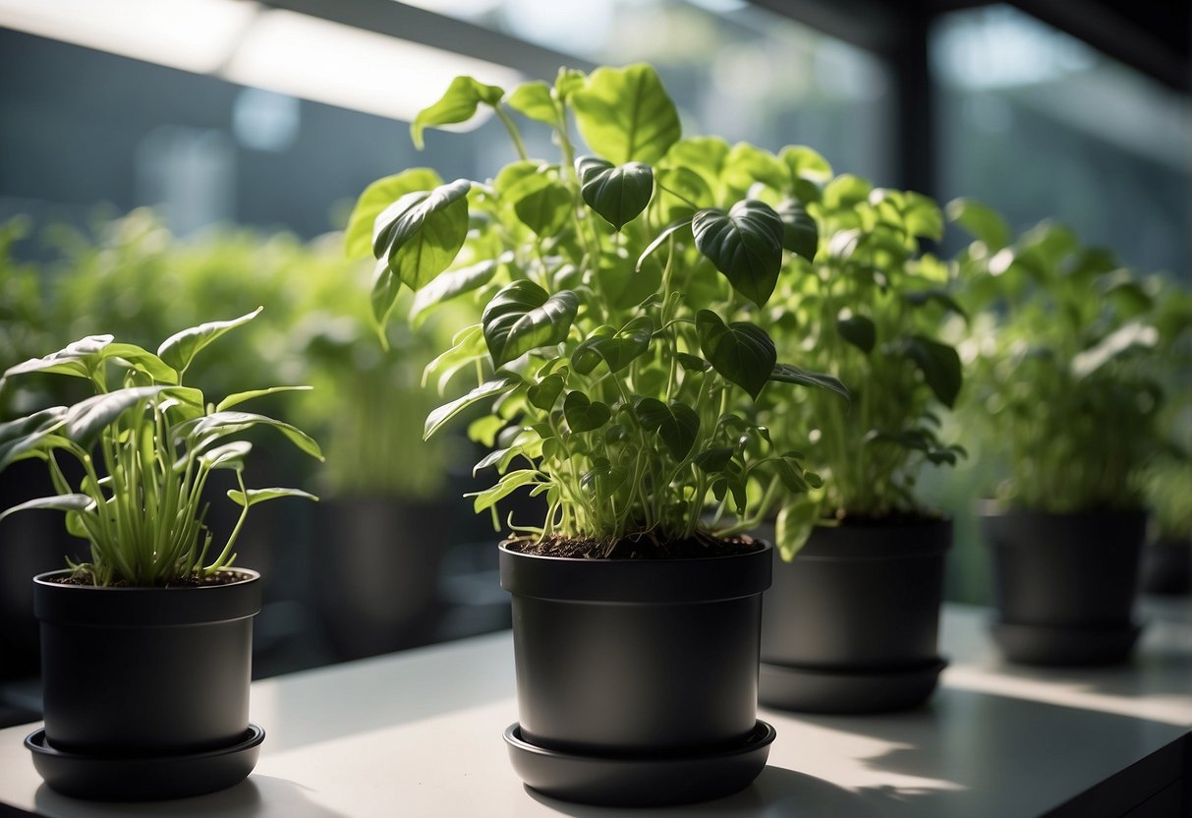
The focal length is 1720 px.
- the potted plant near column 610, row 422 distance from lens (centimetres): 97.4
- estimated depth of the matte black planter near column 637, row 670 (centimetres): 93.5
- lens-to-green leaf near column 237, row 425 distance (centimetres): 90.4
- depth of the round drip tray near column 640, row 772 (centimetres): 93.1
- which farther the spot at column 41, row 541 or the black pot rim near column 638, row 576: spot at column 41, row 541
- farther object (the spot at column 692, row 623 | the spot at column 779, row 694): spot at column 779, row 694
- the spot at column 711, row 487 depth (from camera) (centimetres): 95.2
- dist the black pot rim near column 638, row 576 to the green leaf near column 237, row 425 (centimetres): 22.7
